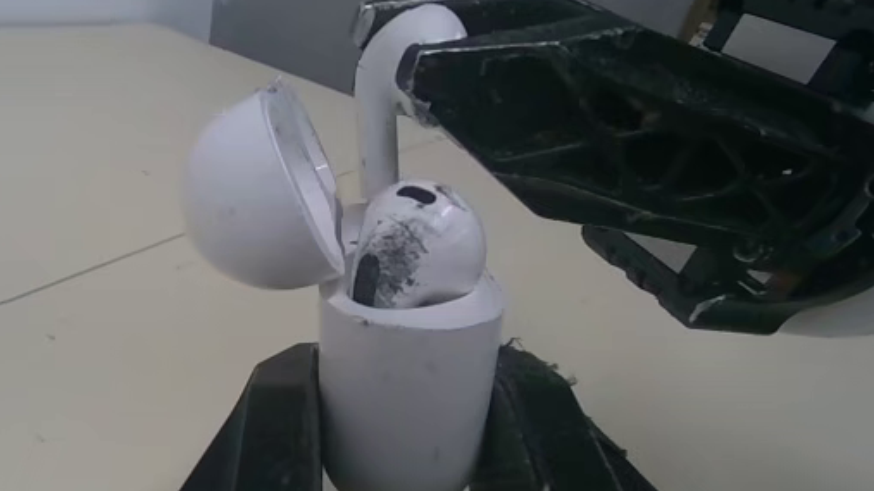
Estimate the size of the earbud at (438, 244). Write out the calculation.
Real span ~ 1.4 cm
Endpoints: (357, 244), (485, 244)
Apparent span = 485 - 357 = 128 px
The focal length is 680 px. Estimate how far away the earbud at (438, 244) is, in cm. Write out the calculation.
Distance = focal length * real span / apparent span = 680 * 1.4 / 128 = 7.4 cm
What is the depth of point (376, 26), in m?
0.079
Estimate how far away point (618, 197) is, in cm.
8.6
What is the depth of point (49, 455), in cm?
19.6
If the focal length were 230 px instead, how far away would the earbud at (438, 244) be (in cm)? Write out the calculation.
Distance = focal length * real span / apparent span = 230 * 1.4 / 128 = 2.5 cm
